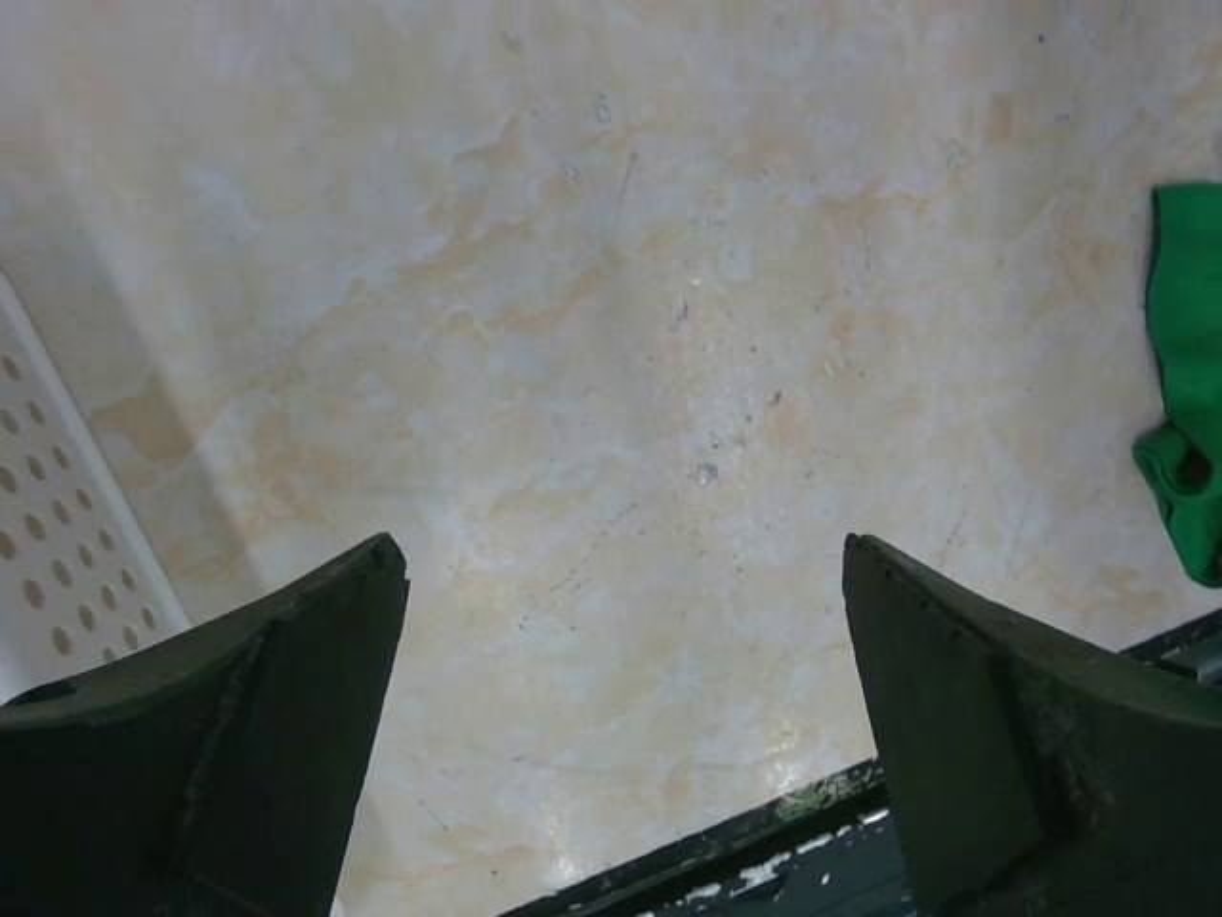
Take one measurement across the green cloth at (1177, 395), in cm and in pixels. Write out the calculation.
Real size ≈ 18.4 cm
Edge pixels: (1177, 186), (1177, 553)
Size in the image = 553 − 186 = 367 px
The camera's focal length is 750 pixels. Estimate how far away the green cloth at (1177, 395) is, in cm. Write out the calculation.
Distance = focal length × real size ÷ size in the image = 750 × 18.4 ÷ 367 = 37.6 cm
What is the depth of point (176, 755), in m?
0.07
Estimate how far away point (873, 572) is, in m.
0.13
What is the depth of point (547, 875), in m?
0.33
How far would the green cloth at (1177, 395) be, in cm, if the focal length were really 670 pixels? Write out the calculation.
Distance = focal length × real size ÷ size in the image = 670 × 18.4 ÷ 367 = 33.6 cm
